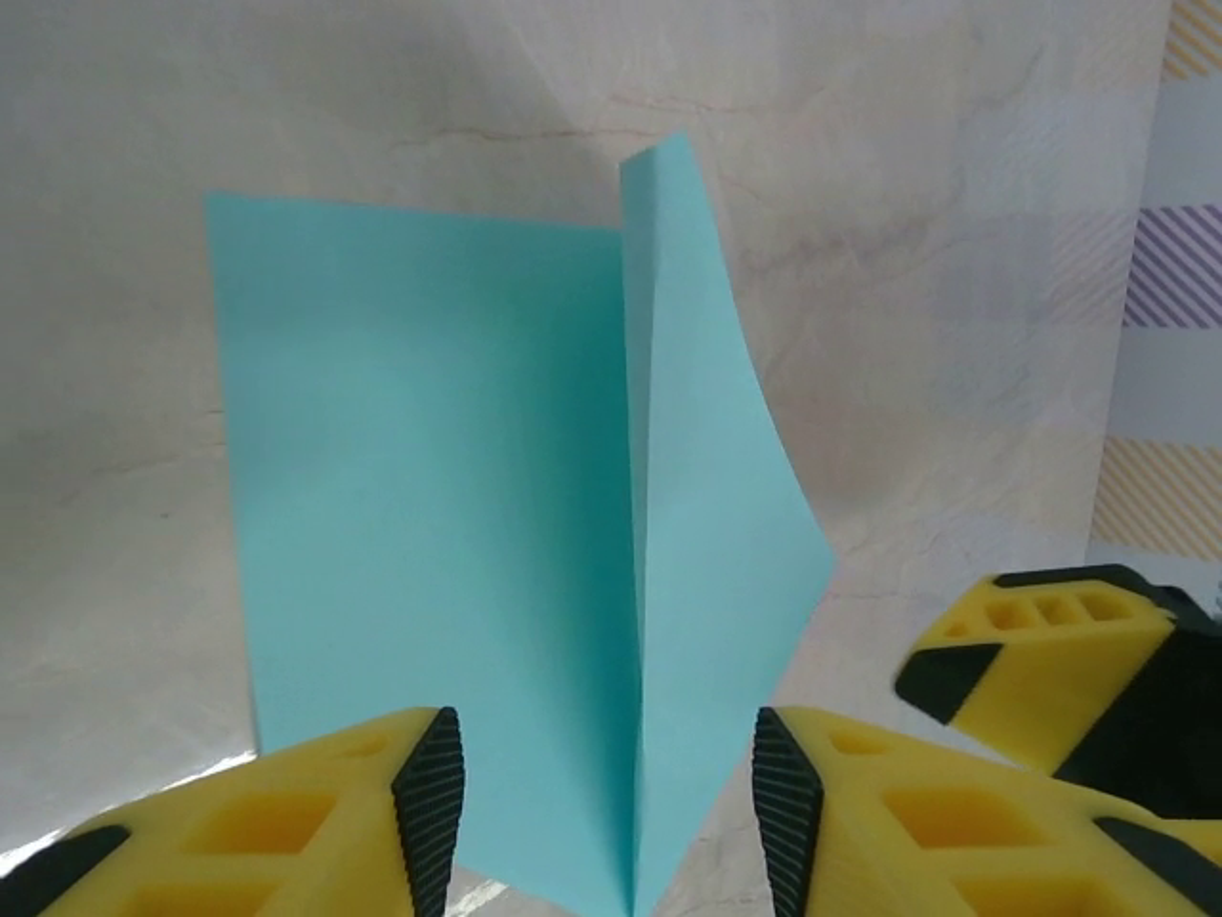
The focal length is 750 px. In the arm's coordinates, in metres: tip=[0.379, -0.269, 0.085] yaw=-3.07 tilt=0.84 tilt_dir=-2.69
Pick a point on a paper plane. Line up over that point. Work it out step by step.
Paper plane: at (440, 478)
Spot straight below the gripper: (353, 615)
Error right in the picture ≈ 0.019 m
Error up in the picture ≈ 0.023 m
Picture right, in the arm's axes = (cos(yaw), sin(yaw)) = (cos(-3.07), sin(-3.07)) = (-0.997, -0.072)
Picture up, in the arm's axes = (-sin(yaw), cos(yaw)) = (0.072, -0.997)
Move = error right · picture right + error up · picture up = 0.019 · (-0.997, -0.072) + 0.023 · (0.072, -0.997) = (-0.017, -0.024) m
New position = tip + move = (0.379, -0.269) + (-0.017, -0.024) = (0.362, -0.293) m
Distance to move = √((-0.017)² + (-0.024)²) = 0.029 m
Lined up before the move (within 0.02 m)? 0.029 ≥ 0.02, so no
